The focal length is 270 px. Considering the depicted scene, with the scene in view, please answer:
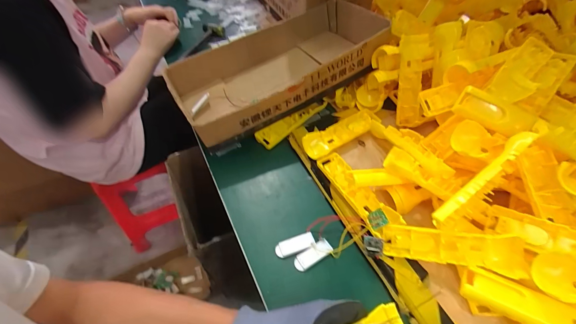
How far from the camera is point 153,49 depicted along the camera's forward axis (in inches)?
26.50

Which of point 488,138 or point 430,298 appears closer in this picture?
point 430,298

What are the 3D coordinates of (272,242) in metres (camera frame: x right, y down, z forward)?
(-0.024, 0.120, 0.409)

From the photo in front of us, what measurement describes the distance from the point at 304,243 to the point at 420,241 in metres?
0.16

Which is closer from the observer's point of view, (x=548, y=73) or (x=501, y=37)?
(x=548, y=73)

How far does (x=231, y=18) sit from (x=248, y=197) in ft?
1.97

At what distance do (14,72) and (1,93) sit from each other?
0.06m

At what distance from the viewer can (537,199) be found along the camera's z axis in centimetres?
35.9

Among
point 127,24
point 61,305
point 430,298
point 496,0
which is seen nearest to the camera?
point 61,305

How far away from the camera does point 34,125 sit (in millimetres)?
613

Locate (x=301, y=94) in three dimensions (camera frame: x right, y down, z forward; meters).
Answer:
(0.025, -0.122, 0.489)

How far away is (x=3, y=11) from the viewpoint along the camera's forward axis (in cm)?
45.7

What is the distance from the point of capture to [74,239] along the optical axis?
3.872 ft

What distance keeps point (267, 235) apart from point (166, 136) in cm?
55.4

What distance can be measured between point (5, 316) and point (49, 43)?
49.5 centimetres

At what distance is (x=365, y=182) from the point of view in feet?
1.32

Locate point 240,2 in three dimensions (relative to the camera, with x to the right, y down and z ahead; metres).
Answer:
(-0.147, -0.498, 0.854)

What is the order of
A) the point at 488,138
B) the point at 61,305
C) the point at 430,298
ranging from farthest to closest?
the point at 488,138, the point at 430,298, the point at 61,305

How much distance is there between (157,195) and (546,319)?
4.347 ft

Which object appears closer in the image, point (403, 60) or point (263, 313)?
point (263, 313)

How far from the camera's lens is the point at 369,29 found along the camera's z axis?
1.919 feet

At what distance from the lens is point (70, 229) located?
1.18m

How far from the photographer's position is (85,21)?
0.71 metres
